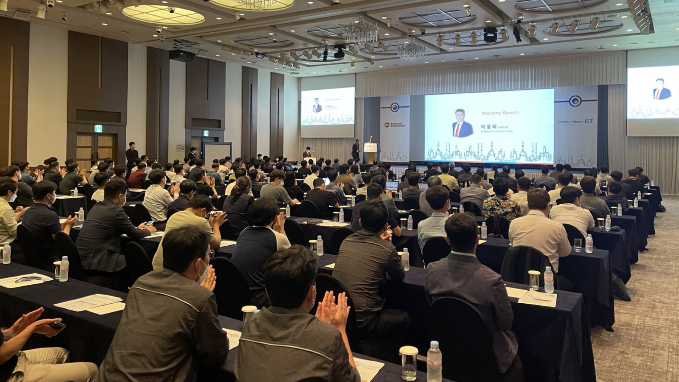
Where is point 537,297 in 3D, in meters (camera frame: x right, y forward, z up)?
(1.23, 3.05, -0.66)

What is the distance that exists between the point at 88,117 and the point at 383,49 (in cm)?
912

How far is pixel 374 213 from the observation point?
3.21 meters

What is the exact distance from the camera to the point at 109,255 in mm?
4461

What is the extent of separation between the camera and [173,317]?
191cm

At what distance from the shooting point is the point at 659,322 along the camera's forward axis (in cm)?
458

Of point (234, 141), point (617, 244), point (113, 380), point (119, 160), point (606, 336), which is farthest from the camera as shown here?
point (234, 141)

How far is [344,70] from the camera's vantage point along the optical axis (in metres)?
19.6

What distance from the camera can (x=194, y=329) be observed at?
1.95m

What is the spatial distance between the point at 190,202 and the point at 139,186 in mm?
5908

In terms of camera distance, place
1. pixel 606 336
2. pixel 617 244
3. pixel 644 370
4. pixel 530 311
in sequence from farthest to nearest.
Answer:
pixel 617 244
pixel 606 336
pixel 644 370
pixel 530 311

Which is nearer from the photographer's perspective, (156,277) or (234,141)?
(156,277)

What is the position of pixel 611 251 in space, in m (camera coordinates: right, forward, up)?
(2.95, 5.34, -0.66)

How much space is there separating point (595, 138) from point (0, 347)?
17.1 meters

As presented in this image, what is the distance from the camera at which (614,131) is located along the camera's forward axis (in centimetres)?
1560

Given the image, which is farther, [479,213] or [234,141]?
[234,141]

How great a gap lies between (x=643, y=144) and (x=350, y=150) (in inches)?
413

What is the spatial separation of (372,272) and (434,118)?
1663cm

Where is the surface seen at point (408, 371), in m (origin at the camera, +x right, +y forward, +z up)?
(0.28, 2.02, -0.74)

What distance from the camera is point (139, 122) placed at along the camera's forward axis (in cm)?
1619

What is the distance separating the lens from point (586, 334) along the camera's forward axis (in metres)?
3.01

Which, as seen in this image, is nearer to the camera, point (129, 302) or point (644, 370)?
point (129, 302)

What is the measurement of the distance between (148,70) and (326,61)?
6093 millimetres
